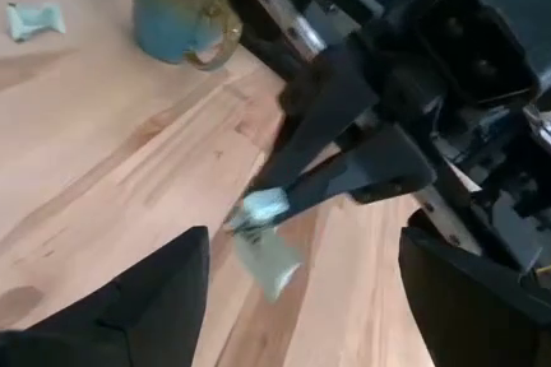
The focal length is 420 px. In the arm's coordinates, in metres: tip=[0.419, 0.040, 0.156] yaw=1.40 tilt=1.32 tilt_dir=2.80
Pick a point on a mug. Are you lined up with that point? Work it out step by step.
Mug: at (185, 18)
Spot straight below the gripper: below the image
Gap right in the image ≈ -0.053 m
Gap up in the image ≈ 0.308 m
Image right, in the arm's axes = (cos(yaw), sin(yaw)) = (cos(1.40), sin(1.40)) = (0.170, 0.985)
Image up, in the arm's axes = (-sin(yaw), cos(yaw)) = (-0.985, 0.170)
Move = gap right · image right + gap up · image up = -0.053 · (0.170, 0.985) + 0.308 · (-0.985, 0.170) = (-0.312, 0.000) m
Goal = tip + move = (0.419, 0.040) + (-0.312, 0.000) = (0.107, 0.040) m
Length of the move = √((-0.312)² + 0.000²) = 0.312 m
Lined up (within 0.02 m)? 0.312 ≥ 0.02, so no
